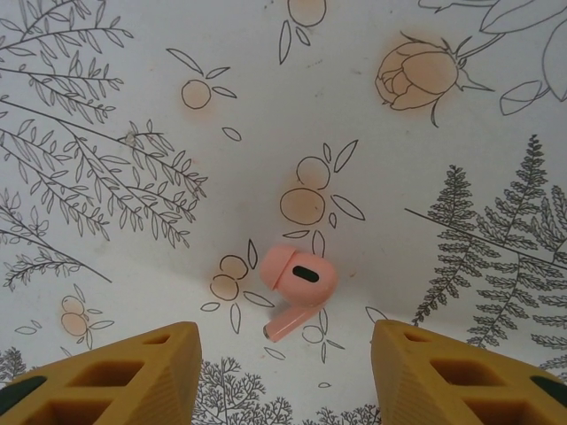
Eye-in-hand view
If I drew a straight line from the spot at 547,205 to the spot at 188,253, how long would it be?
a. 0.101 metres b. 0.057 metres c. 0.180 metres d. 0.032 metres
a
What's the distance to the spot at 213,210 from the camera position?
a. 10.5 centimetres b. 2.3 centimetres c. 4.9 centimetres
a
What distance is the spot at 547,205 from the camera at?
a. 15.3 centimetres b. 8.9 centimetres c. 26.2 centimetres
b
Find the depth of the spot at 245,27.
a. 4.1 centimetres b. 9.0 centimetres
b
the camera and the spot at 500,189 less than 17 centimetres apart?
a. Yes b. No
a
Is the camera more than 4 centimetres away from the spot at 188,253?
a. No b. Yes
b
